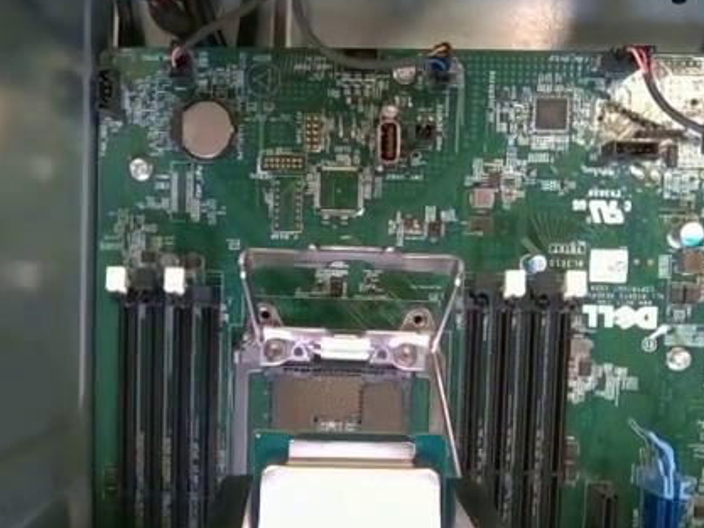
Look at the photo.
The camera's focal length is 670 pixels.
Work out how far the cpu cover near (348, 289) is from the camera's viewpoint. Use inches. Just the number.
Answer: 9.4
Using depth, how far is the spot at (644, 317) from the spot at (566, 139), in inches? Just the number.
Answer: 2.7
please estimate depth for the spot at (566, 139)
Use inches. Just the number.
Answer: 9.5
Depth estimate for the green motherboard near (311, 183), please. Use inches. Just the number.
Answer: 9.4
